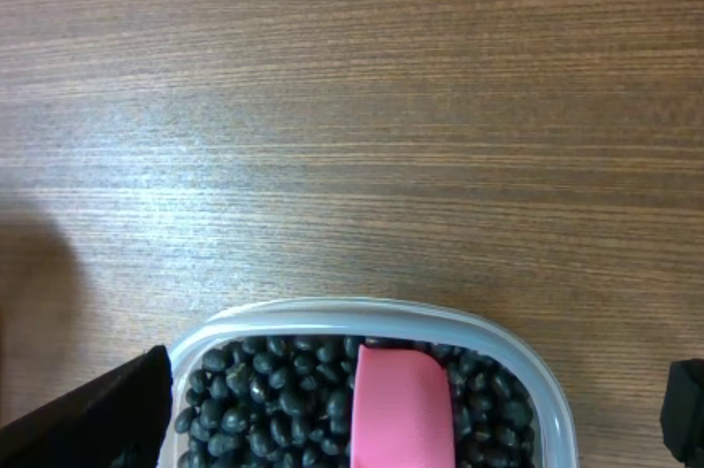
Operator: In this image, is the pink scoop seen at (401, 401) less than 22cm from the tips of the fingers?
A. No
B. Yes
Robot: B. Yes
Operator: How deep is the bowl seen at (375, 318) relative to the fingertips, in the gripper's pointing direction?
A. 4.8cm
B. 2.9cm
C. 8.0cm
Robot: C. 8.0cm
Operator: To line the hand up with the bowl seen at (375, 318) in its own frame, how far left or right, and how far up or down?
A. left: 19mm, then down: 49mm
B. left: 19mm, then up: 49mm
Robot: A. left: 19mm, then down: 49mm
